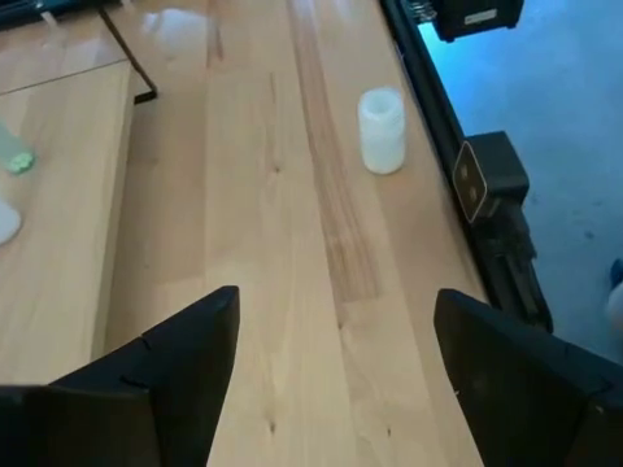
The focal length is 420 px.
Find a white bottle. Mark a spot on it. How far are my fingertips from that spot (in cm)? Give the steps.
Where the fingertips would meet: pixel (340, 310), depth ~ 11.0 cm
White bottle: pixel (382, 118), depth ~ 28.3 cm
Forward = object depth - fingertip depth = 28.3 - 11.0 = 17.3 cm
Right of the fingertips ~ 4.4 cm
Down from the fingertips ~ -9.9 cm
Straight-line distance = sqrt(forward**2 + right**2 + down**2) = sqrt(17.3**2 + 4.4**2 + (-9.9)**2) = 20.4 cm
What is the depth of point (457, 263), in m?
0.287
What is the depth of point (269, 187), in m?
0.349
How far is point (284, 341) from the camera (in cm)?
28.1
